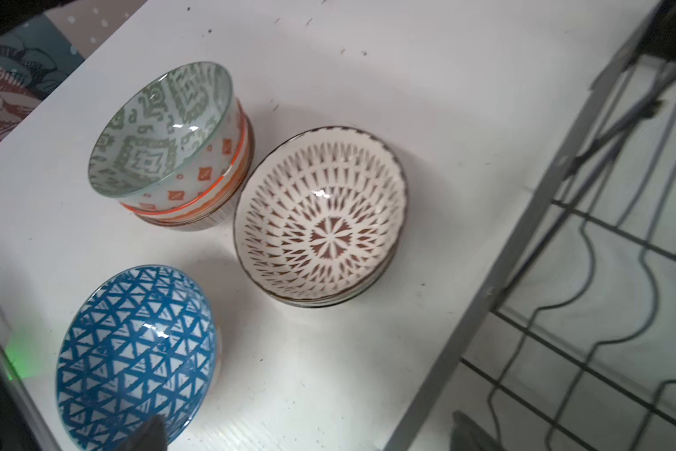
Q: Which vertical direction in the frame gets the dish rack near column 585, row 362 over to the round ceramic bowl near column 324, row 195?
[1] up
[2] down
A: [1]
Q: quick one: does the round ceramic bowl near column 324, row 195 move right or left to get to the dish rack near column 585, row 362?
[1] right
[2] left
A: [1]
